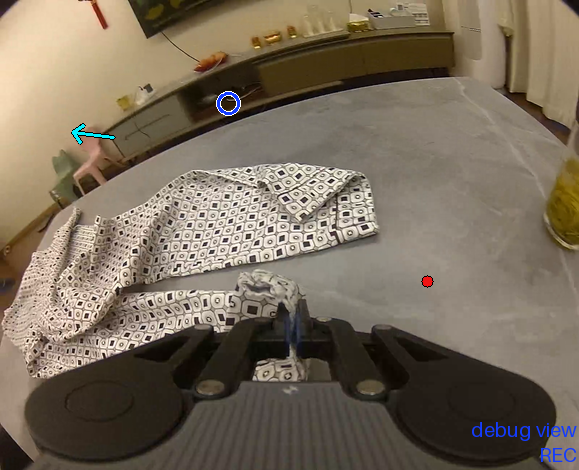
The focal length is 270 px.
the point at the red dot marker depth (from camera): 20 cm
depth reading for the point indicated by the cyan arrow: 173 cm
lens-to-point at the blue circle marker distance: 153 cm
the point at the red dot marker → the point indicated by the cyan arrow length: 282 cm
